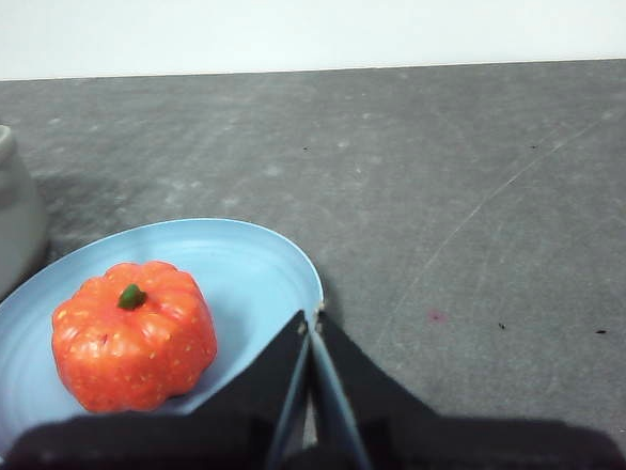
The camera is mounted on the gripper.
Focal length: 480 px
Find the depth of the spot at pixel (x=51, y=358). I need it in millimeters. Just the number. 290
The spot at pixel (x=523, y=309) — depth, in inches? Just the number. 11.5
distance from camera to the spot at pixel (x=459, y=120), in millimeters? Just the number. 533
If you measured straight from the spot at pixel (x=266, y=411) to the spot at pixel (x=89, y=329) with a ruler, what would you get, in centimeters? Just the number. 17.7
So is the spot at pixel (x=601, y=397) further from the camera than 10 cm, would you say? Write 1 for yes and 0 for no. 1
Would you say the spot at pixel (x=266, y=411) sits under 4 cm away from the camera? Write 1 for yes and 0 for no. 0
